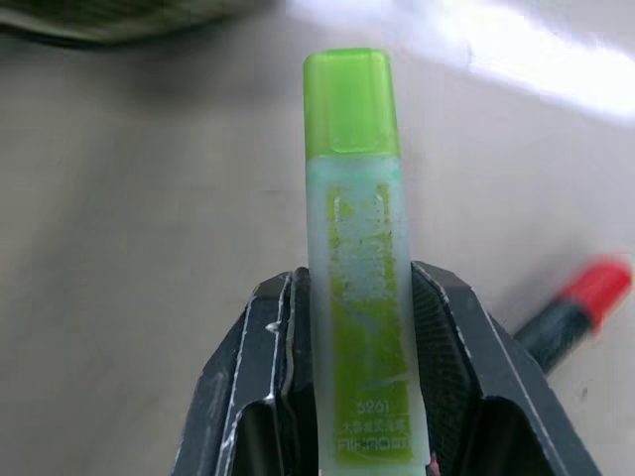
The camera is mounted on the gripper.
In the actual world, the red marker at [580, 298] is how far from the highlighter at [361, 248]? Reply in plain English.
My estimate is 121 mm.
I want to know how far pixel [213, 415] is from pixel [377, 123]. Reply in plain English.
I'd say 73 mm.
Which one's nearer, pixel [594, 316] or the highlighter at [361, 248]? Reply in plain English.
The highlighter at [361, 248] is closest.
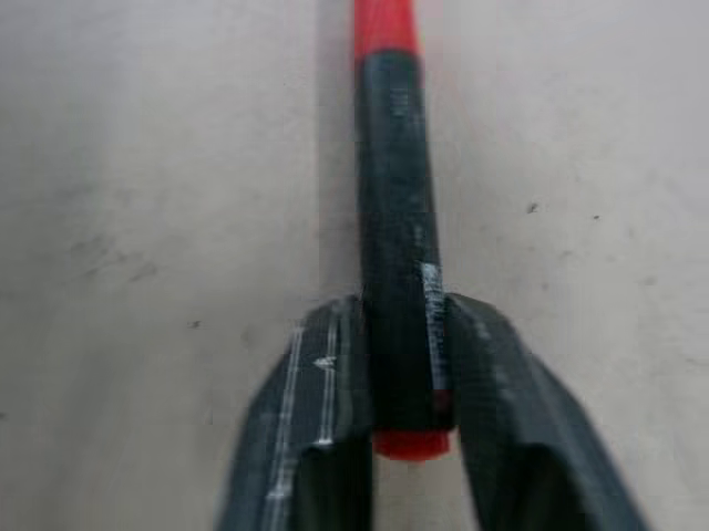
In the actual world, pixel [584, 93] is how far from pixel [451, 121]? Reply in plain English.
My estimate is 43 mm.
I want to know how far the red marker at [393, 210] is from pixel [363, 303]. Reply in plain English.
I'd say 21 mm.
